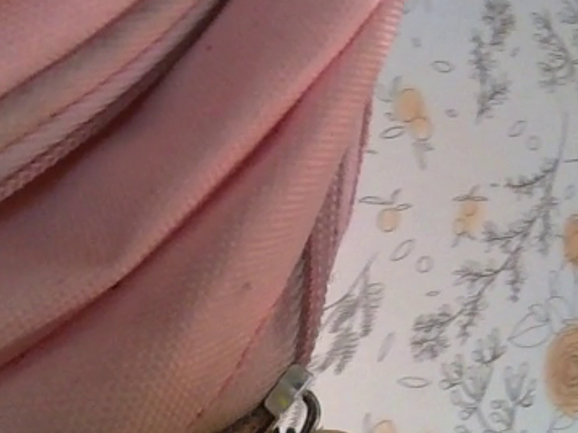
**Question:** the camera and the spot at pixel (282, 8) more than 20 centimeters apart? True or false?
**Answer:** False

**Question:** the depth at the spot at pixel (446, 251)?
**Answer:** 23.3 centimeters

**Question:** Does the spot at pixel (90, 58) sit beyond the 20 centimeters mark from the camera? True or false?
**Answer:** False

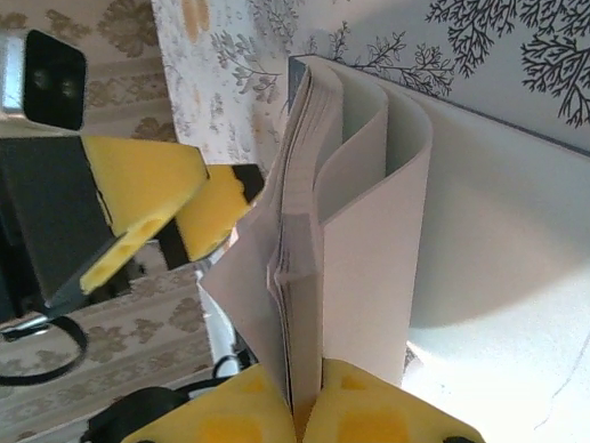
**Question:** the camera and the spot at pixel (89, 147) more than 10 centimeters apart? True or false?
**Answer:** True

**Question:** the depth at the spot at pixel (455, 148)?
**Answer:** 12.7 centimeters

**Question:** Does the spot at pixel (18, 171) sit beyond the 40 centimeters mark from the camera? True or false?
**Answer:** False

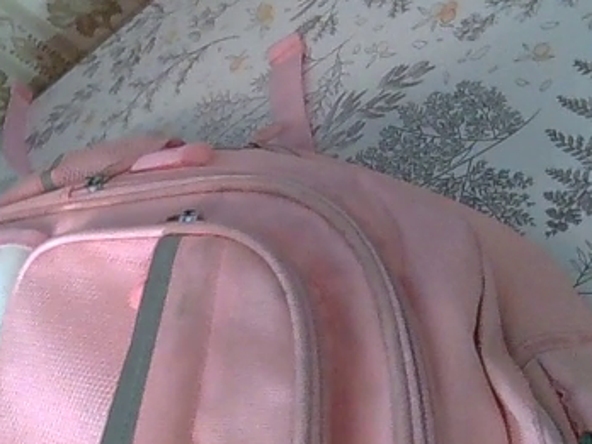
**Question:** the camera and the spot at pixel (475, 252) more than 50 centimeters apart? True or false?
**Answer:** False

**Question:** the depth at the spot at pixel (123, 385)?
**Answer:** 19.9 centimeters

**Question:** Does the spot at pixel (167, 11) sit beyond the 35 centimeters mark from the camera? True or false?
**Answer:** True

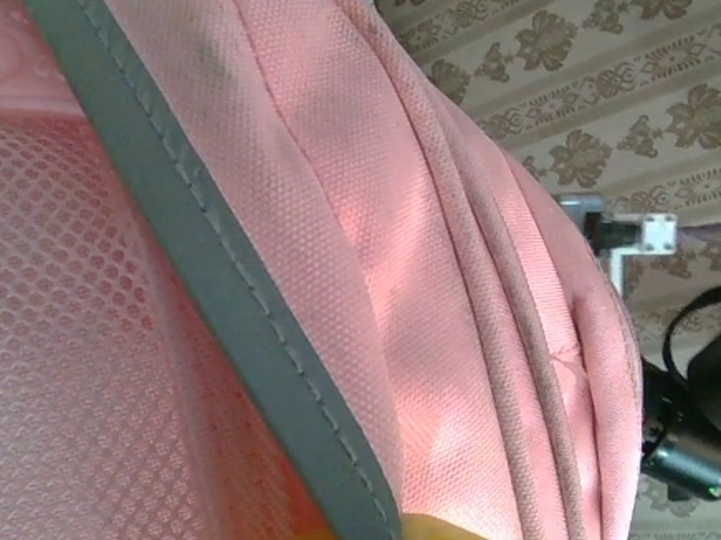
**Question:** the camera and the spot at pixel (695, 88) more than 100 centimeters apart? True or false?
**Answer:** False

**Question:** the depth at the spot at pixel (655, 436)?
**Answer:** 31.2 centimeters

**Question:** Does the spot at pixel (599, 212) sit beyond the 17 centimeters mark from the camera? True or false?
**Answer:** True

